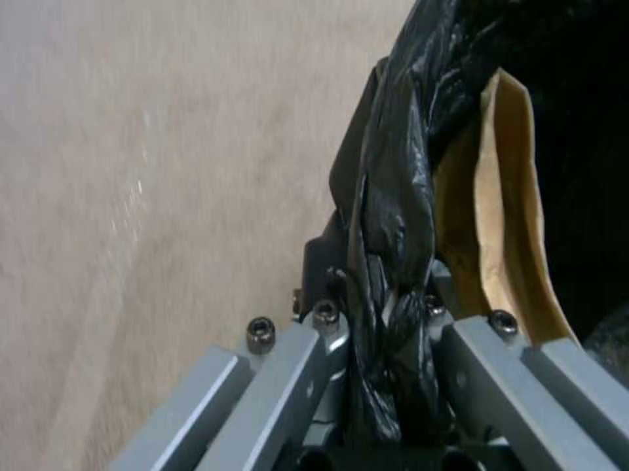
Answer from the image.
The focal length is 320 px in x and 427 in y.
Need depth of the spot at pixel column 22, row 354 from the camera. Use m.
About 0.493 meters.
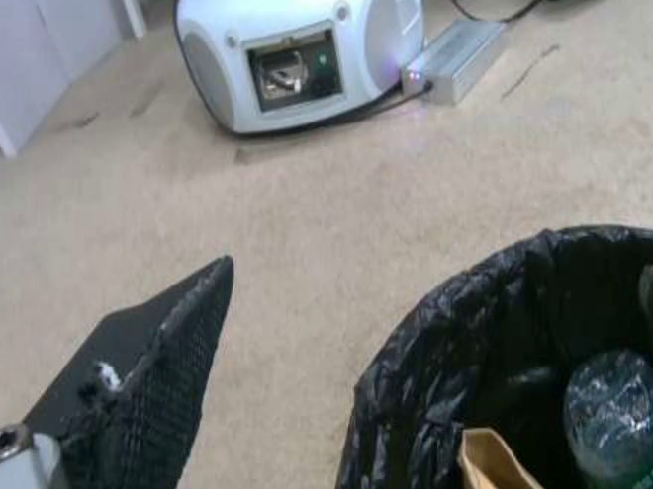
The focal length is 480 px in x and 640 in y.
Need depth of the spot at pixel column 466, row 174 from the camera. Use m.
About 0.814 meters.
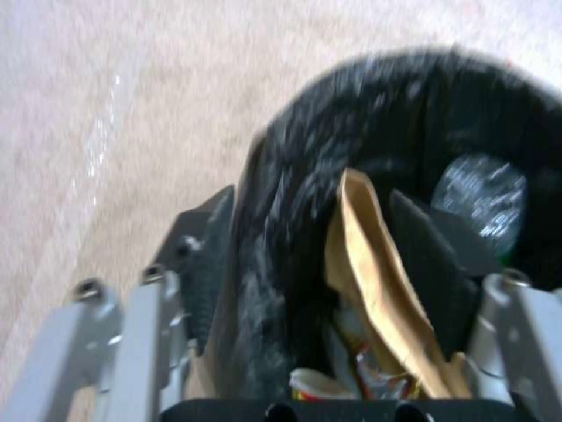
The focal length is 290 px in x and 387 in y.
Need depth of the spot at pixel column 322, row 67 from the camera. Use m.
About 0.551 meters.
